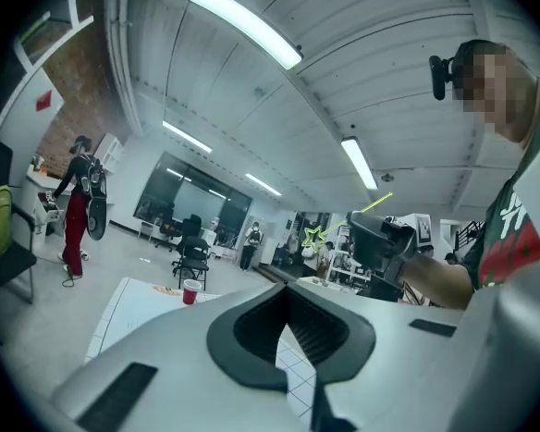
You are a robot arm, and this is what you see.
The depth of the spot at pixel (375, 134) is 1.42 m.
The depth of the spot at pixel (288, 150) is 2.56 m.
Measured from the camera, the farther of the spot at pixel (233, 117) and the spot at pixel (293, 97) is the spot at pixel (233, 117).
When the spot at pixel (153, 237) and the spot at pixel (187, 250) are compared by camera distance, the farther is the spot at pixel (153, 237).
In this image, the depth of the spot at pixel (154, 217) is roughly 3.53 m.
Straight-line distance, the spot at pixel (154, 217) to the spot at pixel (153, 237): 0.59 m.
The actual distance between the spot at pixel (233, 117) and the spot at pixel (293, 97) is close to 1.19 m.
